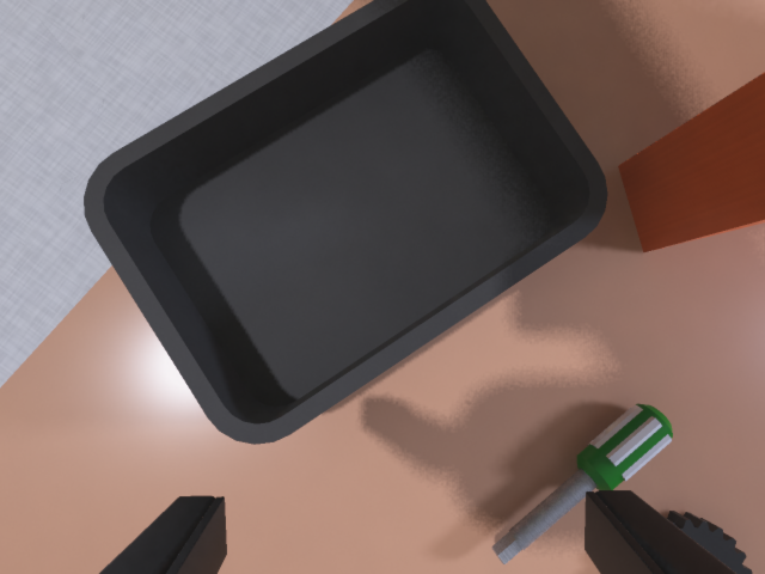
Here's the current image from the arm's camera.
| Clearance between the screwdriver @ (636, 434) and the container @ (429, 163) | 0.07 m |
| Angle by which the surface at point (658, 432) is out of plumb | 82 deg |
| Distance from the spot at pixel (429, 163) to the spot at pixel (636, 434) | 0.14 m |
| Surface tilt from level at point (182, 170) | 90 deg |
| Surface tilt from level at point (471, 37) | 90 deg |
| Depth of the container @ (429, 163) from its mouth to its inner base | 0.04 m |
